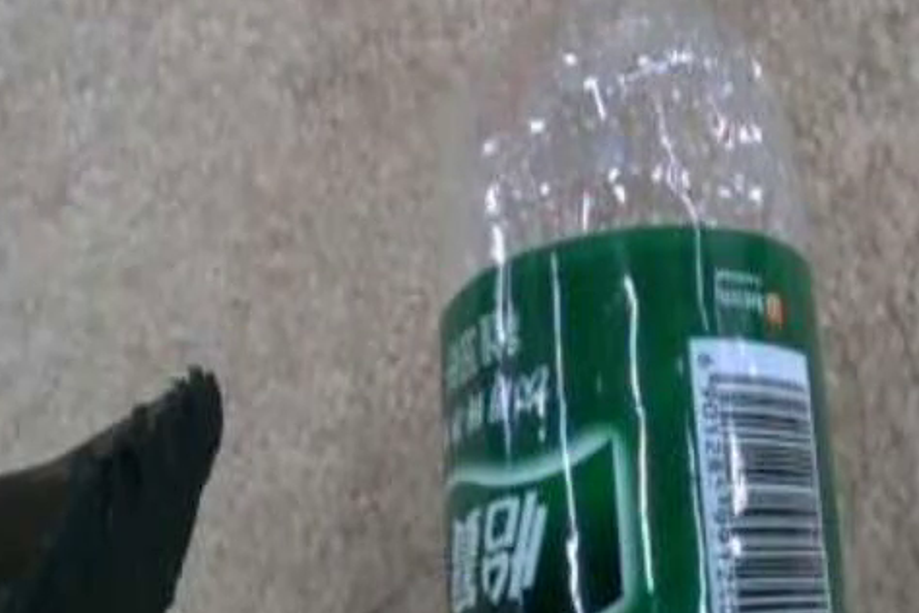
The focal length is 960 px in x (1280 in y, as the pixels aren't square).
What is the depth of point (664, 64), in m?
0.138
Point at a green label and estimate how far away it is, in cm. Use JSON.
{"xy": [644, 526], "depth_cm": 11.9}
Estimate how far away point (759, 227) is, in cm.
13.2
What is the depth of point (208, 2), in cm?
22.6
